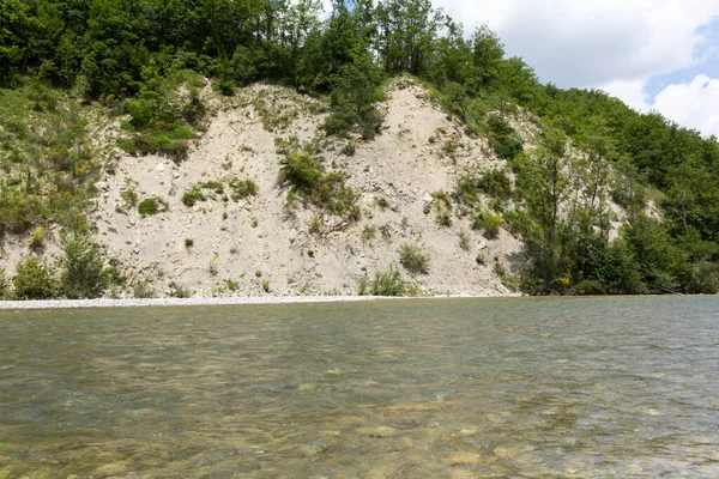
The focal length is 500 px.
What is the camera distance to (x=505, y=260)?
3594 cm

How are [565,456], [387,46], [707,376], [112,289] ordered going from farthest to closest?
[387,46]
[112,289]
[707,376]
[565,456]

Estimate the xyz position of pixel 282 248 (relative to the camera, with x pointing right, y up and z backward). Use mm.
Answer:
(-5142, -598, -33375)

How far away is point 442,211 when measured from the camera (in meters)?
38.0

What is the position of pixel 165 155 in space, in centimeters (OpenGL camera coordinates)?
(-1455, 635, -3772)

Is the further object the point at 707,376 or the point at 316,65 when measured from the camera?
the point at 316,65

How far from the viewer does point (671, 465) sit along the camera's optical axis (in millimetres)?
4199

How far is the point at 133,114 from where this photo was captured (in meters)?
39.9

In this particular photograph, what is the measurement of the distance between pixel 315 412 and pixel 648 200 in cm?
5066

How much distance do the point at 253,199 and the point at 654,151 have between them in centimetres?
4356

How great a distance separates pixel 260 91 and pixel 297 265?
20690mm

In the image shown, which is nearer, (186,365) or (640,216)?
(186,365)

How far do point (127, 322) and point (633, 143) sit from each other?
5644 cm

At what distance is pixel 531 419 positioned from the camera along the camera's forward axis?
5516mm

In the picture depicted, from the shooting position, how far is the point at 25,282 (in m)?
25.5

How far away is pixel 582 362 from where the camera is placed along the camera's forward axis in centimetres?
884

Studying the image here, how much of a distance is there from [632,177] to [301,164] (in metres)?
29.3

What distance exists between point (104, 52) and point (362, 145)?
24316 mm

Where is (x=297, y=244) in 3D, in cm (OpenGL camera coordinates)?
(-415, -36, -3375)

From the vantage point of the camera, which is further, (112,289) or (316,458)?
(112,289)

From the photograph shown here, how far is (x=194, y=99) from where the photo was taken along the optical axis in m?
42.6

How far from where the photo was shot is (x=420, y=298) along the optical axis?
28.3 m

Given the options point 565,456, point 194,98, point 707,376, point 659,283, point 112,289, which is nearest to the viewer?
point 565,456
